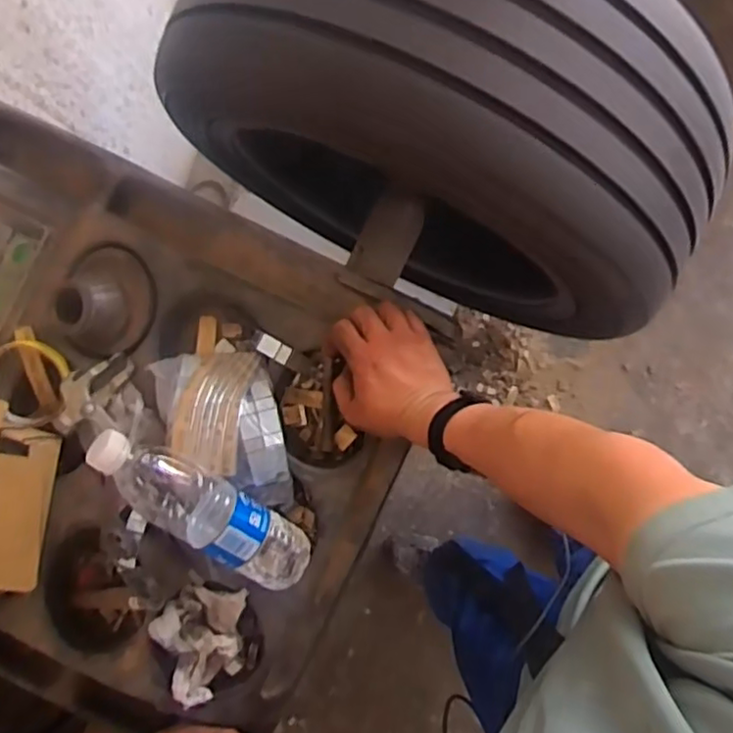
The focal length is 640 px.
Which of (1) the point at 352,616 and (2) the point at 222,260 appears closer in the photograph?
(2) the point at 222,260

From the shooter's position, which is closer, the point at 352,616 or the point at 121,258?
the point at 121,258

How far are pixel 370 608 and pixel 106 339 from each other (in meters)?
0.979

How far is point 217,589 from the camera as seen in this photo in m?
0.611

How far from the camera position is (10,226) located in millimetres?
607

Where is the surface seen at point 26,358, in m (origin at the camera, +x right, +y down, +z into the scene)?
(-0.332, -0.008, 0.630)

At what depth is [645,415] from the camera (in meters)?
1.366

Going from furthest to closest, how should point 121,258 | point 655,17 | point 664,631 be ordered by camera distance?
point 121,258 > point 655,17 > point 664,631

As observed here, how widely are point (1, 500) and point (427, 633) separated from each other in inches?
40.62

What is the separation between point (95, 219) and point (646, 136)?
1.705 feet

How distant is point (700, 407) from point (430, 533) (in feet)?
2.075

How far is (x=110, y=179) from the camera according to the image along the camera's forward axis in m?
0.651

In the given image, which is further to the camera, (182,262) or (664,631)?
(182,262)

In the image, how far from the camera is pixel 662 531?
31.4cm

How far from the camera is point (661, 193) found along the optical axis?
0.573m

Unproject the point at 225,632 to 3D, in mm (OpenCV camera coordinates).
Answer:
(-135, 255, 617)

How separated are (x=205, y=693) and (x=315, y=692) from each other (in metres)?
0.856

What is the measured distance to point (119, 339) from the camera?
61.5 centimetres

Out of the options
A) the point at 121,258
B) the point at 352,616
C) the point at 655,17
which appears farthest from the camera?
the point at 352,616

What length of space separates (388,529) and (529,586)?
0.605m

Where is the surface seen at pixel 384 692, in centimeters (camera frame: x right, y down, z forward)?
(3.9, 70.2, 138.6)

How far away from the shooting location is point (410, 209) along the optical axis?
788 mm

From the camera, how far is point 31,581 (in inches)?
22.65
